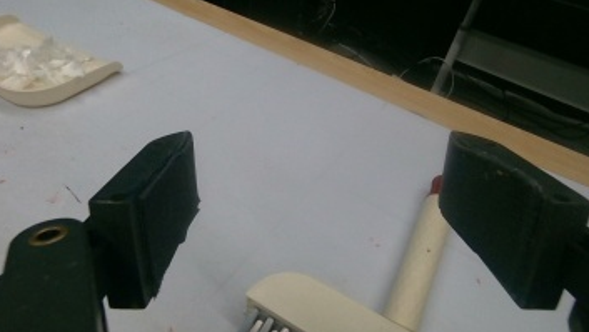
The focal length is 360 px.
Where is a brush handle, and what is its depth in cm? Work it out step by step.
Pixel: (411, 284)
Edge pixels: (408, 248), (439, 259)
Apparent size = √((439 - 408)² + (259 - 248)²) = 33 px
Actual size ≈ 2.2 cm
Distance = focal length · actual size / apparent size = 360 · 2.2 / 33 = 24.0 cm
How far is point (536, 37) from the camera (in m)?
1.357
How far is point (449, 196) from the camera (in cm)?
9.4
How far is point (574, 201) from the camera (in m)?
0.066
